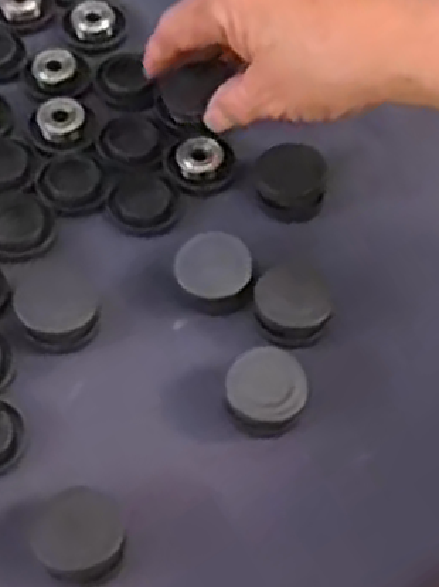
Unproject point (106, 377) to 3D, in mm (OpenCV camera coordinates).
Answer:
(-46, 35, 403)

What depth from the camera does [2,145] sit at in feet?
1.521

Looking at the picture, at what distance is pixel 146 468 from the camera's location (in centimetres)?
38.6

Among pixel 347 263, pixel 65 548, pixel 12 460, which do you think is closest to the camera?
pixel 65 548

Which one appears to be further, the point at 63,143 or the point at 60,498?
the point at 63,143

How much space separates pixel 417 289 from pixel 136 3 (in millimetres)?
221

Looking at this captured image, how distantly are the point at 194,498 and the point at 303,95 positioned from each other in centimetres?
16.7

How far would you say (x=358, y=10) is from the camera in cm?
37.2

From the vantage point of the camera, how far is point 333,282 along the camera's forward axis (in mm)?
428

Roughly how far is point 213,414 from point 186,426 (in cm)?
1.2

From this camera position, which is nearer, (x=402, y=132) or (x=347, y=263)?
(x=347, y=263)

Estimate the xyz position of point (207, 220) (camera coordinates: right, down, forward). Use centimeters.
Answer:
(-0.5, -3.3, 44.5)

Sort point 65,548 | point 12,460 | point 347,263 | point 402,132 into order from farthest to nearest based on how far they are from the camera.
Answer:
point 402,132 → point 347,263 → point 12,460 → point 65,548

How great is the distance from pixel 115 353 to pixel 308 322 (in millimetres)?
82

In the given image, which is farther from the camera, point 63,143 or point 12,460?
point 63,143

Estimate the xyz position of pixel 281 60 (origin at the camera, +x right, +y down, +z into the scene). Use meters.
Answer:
(0.025, -0.092, 0.393)

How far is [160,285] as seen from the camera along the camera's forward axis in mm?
425

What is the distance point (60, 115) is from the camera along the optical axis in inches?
18.36

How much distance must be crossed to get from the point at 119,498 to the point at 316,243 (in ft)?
0.480

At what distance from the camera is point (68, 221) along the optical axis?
441mm

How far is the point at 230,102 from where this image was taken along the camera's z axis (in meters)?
0.437

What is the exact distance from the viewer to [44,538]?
1.140 ft

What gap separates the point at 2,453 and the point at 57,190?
0.129 metres
